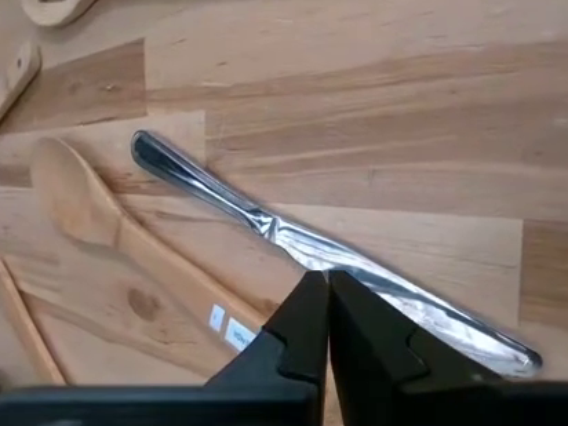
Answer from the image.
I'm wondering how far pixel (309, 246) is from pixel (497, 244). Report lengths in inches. 3 in.
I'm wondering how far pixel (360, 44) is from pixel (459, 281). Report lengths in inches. 4 in.
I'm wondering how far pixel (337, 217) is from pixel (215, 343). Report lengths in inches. 4 in.
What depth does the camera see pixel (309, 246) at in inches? 7 in.
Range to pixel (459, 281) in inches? 6 in.
